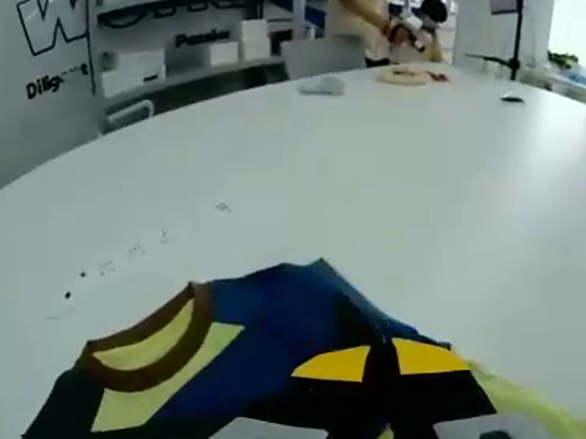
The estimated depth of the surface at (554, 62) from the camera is 226.8 centimeters.
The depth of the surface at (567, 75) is 201.2 centimeters.
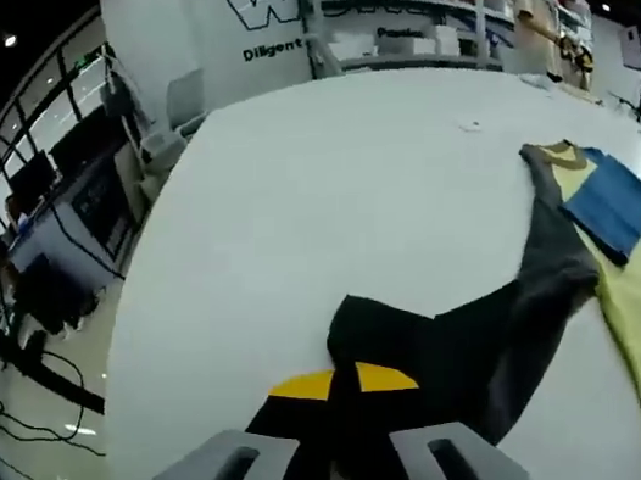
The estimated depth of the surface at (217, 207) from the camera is 26.3 centimeters.
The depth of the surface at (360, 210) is 21.0 centimeters.
